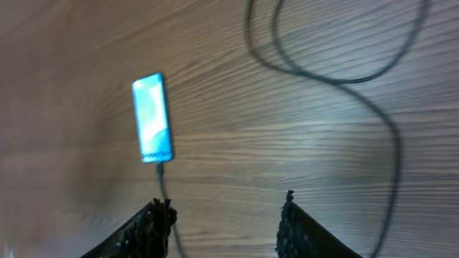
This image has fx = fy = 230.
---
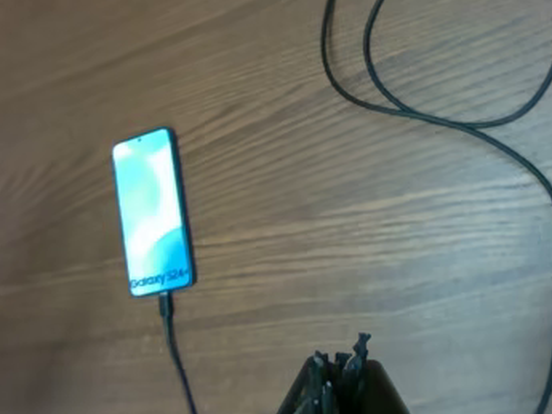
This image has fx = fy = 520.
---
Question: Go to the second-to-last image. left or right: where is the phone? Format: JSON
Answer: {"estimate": "left"}

